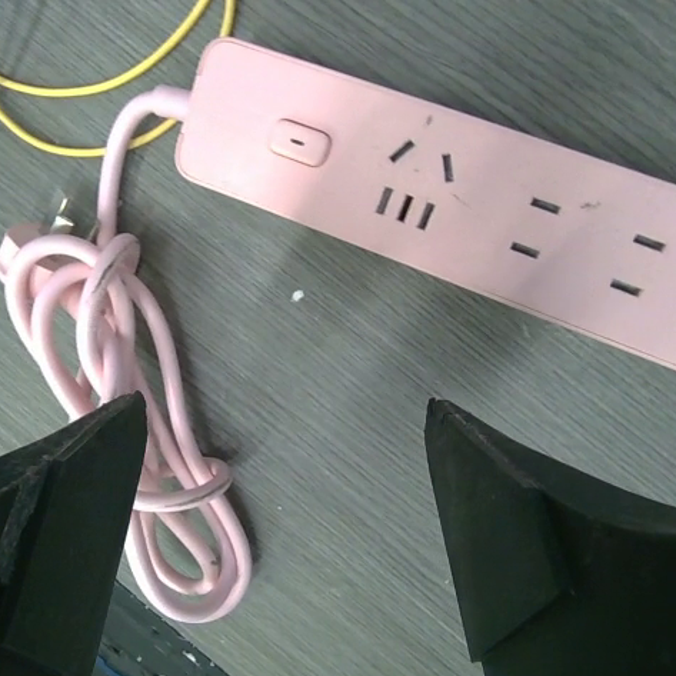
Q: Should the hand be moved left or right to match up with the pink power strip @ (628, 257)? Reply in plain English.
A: Relative to the end effector, the pink power strip @ (628, 257) falls on the right.
